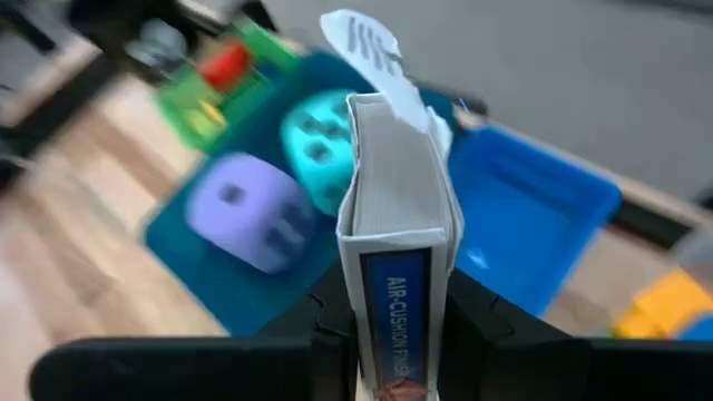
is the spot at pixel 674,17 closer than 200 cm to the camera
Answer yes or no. Yes
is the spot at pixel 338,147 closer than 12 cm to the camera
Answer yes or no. No
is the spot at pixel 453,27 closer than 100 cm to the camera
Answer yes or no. No
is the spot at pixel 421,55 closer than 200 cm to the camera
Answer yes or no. Yes
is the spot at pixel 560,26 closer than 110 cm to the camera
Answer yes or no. No
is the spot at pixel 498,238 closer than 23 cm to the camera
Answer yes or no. No
